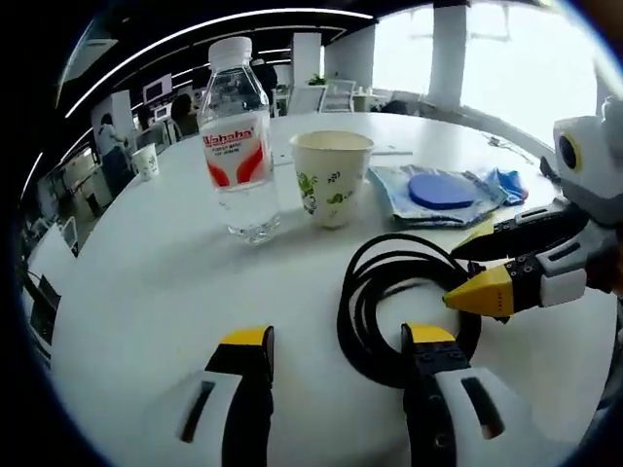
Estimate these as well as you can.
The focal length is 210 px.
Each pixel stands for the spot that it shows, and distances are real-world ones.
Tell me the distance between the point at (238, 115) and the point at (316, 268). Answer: ~130 mm
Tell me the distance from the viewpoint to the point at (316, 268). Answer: ~165 mm
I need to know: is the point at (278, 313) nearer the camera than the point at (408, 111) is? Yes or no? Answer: yes
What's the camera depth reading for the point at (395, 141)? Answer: ~456 mm
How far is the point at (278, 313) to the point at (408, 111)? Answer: ~2818 mm
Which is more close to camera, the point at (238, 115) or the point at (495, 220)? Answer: the point at (238, 115)
